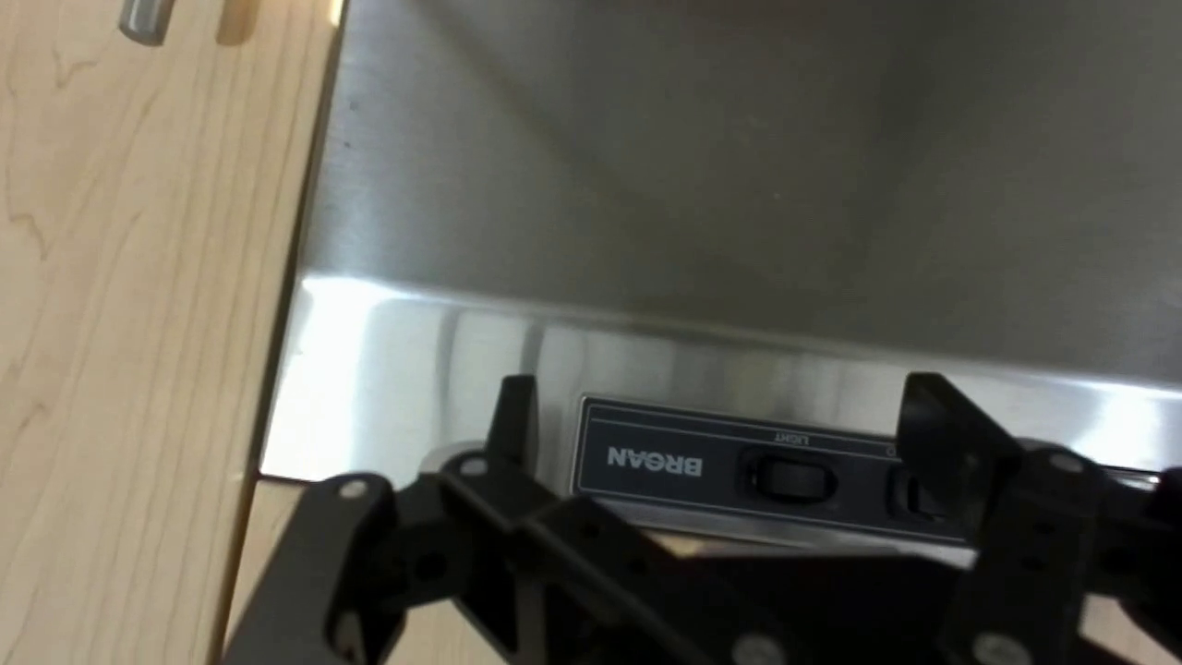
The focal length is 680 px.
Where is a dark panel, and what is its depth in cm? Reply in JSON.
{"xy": [721, 476], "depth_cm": 20.8}
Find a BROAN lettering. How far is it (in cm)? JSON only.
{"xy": [654, 462], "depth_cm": 20.9}
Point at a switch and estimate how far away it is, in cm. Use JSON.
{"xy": [791, 478], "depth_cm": 20.5}
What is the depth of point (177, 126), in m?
0.23
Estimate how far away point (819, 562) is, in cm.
9.5
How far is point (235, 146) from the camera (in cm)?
22.7
